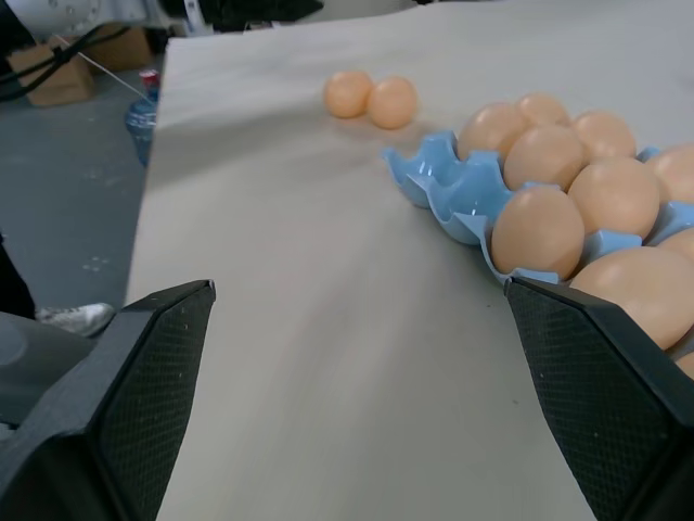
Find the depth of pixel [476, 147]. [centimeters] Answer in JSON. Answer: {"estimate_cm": 27.5}
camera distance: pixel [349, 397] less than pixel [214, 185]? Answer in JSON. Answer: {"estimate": true}
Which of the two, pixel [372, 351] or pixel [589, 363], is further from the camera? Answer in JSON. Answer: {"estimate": "pixel [372, 351]"}
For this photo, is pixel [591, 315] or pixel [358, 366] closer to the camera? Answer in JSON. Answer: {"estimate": "pixel [591, 315]"}
